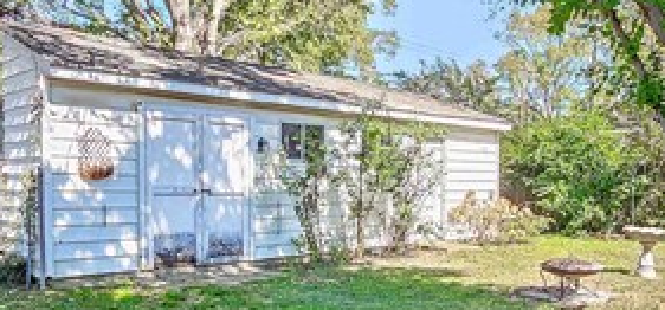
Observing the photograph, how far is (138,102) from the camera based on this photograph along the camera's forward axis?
815 cm

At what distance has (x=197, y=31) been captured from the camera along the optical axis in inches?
654

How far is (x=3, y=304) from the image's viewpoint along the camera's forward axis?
6.31 m

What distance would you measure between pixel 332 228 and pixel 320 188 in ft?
2.09

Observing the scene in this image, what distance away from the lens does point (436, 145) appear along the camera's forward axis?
11.5 meters

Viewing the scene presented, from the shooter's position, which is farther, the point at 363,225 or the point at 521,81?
the point at 521,81

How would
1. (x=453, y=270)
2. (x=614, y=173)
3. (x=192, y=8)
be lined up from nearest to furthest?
(x=453, y=270) → (x=614, y=173) → (x=192, y=8)

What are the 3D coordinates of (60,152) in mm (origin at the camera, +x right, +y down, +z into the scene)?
(-2920, 11, 7549)

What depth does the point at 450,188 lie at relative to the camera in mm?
11851

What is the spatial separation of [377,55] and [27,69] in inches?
912

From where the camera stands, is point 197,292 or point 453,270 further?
point 453,270

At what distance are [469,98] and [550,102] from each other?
120 inches

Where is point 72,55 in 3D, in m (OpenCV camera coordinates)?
(-2.89, -1.08, 7.94)

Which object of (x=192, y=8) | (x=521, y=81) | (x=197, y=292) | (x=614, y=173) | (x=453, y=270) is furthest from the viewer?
(x=521, y=81)

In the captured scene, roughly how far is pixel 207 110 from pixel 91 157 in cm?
161

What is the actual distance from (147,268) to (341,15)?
11.2 m

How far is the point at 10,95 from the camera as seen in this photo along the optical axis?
8329 mm

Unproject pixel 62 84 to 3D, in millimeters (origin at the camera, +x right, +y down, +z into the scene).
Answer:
(-2873, -727, 7587)

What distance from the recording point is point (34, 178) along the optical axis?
735 centimetres

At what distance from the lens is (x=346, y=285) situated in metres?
7.34

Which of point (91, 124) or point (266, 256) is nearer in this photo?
point (91, 124)

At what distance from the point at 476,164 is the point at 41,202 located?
772cm

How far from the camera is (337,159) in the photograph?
986 cm
